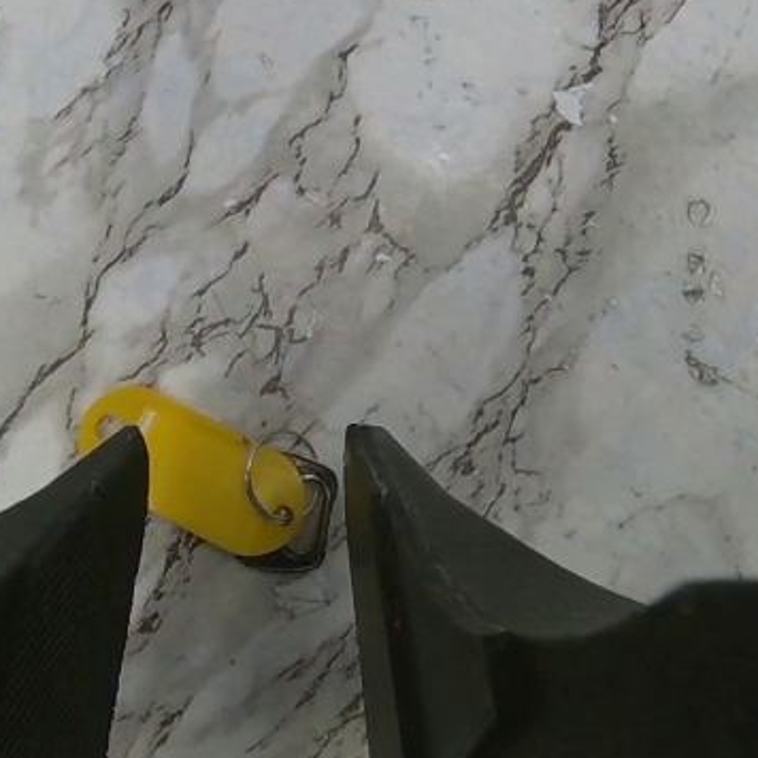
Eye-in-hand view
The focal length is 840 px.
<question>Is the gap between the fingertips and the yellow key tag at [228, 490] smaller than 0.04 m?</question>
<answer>yes</answer>
